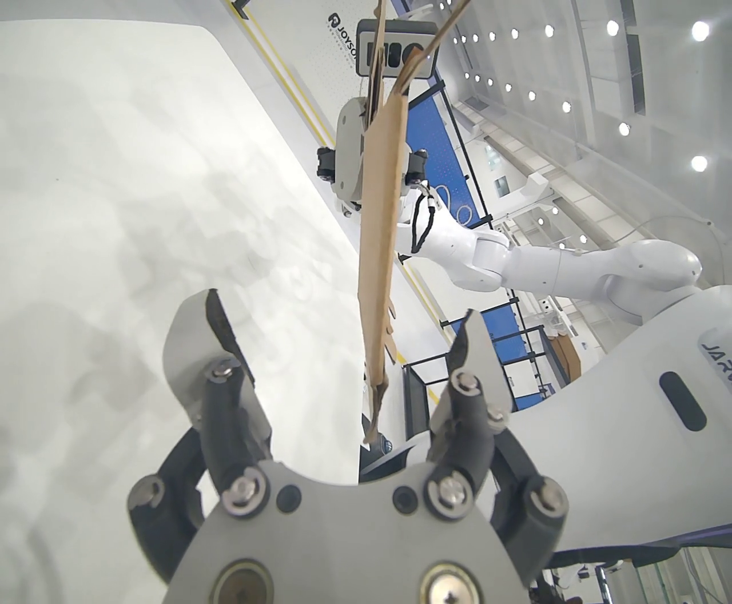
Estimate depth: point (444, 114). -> approximately 240 centimeters
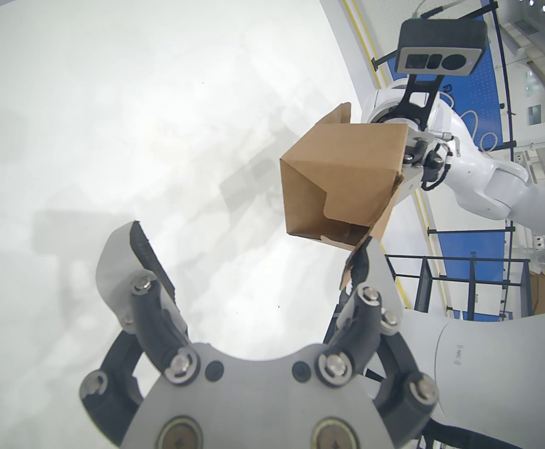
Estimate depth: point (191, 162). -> approximately 23 centimeters
